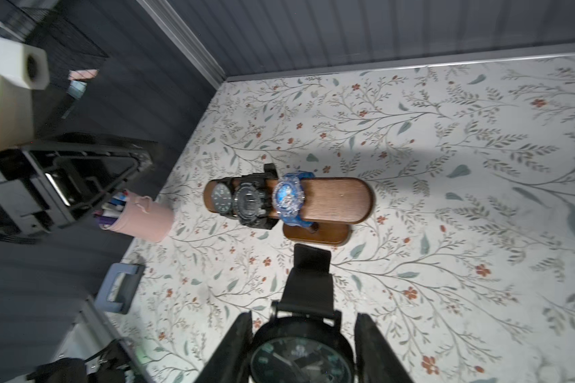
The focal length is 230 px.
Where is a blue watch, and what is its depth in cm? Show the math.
Location: (288, 196)
Opposite edges: (292, 225), (293, 173)
Apparent size = sqrt((293 - 292)^2 + (225 - 173)^2) = 52 px
Physical size: about 5.7 cm
Distance from the camera = focal length * physical size / apparent size = 230 * 5.7 / 52 = 25.2 cm
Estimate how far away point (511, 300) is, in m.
0.27
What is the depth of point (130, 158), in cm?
21.1
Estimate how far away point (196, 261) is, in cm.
50.5
